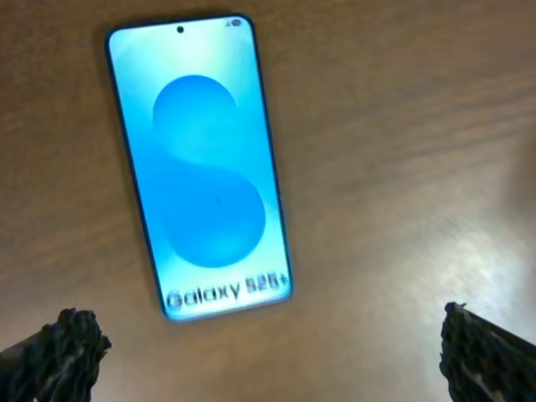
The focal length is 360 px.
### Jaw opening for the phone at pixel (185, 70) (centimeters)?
I'd put it at 7 centimeters.

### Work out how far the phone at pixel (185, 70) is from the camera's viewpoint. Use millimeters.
The phone at pixel (185, 70) sits about 184 millimeters away.

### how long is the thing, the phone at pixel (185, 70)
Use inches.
Roughly 6 inches.

